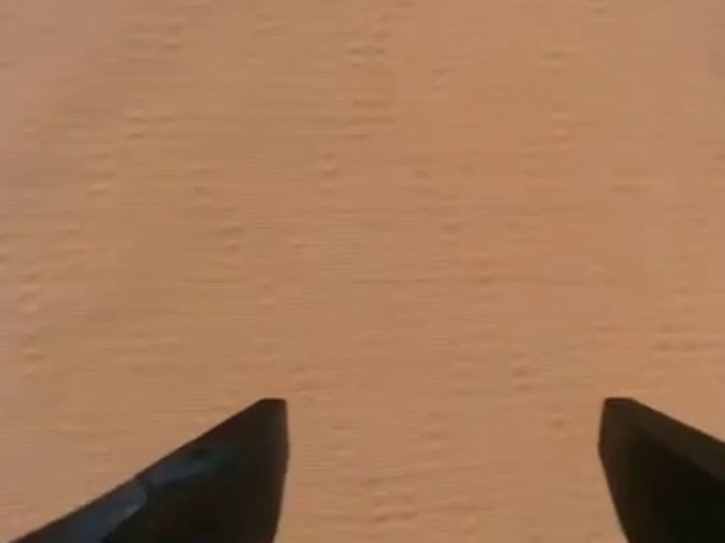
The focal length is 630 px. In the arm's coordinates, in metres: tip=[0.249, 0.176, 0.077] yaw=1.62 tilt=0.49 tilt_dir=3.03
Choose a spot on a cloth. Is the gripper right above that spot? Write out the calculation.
Cloth: at (396, 208)
Going straight down, the gripper lands at: (398, 420)
Offset right in the picture ≈ -0.002 m
Offset up in the picture ≈ 0.069 m
Picture right, in the arm's axes = (cos(yaw), sin(yaw)) = (cos(1.62), sin(1.62)) = (-0.049, 0.999)
Picture up, in the arm's axes = (-sin(yaw), cos(yaw)) = (-0.999, -0.049)
Move = offset right × picture right + offset up × picture up = -0.002 × (-0.049, 0.999) + 0.069 × (-0.999, -0.049) = (-0.069, -0.005) m
Goal = tip + move = (0.249, 0.176) + (-0.069, -0.005) = (0.180, 0.171) m
Length of the move = √((-0.069)² + (-0.005)²) = 0.069 m
Lined up (within 0.02 m)? 0.069 ≥ 0.02, so no
